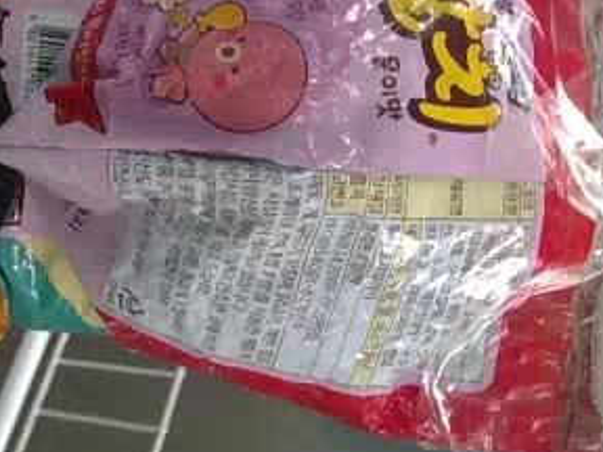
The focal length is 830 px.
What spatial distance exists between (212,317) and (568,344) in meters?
0.084

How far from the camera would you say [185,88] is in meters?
0.166

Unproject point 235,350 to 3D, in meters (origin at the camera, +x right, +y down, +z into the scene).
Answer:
(-0.014, 0.027, 0.183)

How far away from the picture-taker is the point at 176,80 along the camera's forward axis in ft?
0.547

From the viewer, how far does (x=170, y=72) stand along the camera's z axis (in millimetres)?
168

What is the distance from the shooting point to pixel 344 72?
16.8cm

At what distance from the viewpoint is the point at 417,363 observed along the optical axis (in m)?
0.190

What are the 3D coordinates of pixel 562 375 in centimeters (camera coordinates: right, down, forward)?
(6.1, 3.5, 19.8)

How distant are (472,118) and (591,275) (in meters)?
0.051

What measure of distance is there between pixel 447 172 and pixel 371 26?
3.5 cm

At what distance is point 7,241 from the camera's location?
0.183m

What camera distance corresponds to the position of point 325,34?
0.169 m

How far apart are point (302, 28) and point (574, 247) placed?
3.18 inches

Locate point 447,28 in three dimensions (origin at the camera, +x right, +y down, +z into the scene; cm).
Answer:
(3.1, -4.3, 17.6)

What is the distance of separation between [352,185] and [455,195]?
0.023m

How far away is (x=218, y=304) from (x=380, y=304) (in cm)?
3.4

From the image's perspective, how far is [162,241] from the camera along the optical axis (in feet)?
0.565

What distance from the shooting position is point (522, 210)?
0.182 m
